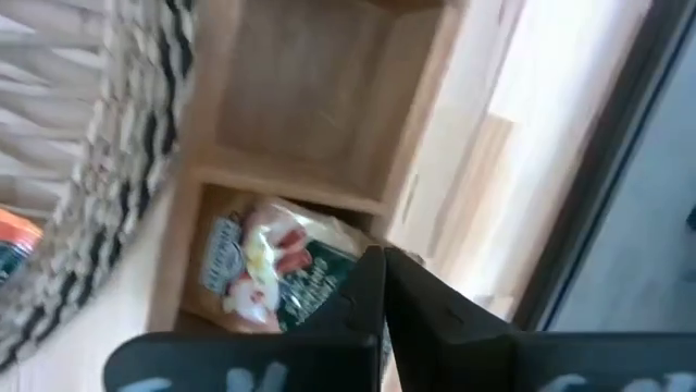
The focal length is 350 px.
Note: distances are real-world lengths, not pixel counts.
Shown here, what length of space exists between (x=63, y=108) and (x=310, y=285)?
108 millimetres

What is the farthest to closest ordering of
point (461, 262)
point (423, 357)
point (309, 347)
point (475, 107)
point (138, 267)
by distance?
point (461, 262), point (475, 107), point (138, 267), point (423, 357), point (309, 347)

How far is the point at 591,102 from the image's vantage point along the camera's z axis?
0.228m

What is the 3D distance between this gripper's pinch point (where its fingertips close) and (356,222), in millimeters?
33

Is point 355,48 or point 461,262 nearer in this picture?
point 355,48

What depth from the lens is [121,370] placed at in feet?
0.121

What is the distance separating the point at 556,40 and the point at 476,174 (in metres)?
0.088

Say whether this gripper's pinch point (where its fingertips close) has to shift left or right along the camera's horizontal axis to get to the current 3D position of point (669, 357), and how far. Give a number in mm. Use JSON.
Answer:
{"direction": "right", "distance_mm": 22}

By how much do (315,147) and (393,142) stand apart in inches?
1.61

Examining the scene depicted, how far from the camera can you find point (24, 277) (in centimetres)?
13.4

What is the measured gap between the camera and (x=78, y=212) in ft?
0.443

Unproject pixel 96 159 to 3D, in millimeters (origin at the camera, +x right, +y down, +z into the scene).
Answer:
(-95, -15, 132)

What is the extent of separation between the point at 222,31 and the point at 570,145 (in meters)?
0.227

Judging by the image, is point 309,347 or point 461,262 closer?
point 309,347

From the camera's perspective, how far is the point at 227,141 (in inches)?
5.81

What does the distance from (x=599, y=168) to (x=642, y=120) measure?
3.7 centimetres

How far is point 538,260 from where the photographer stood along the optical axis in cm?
26.0

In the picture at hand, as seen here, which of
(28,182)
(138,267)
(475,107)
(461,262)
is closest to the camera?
(28,182)

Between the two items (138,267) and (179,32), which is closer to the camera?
(179,32)

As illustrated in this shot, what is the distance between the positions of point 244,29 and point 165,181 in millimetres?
69

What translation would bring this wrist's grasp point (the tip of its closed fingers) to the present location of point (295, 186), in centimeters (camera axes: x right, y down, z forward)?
(-2.9, -2.3, 1.5)

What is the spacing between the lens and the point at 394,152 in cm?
13.5

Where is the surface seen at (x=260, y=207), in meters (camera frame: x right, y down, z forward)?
(-0.032, 0.003, 0.129)

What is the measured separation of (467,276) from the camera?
0.237 meters

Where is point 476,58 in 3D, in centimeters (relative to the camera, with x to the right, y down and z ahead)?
(6.8, -7.4, 18.7)

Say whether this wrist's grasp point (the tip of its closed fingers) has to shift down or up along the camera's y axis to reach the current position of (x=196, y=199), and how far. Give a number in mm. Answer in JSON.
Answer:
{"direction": "up", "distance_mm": 18}

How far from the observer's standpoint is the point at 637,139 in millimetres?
228
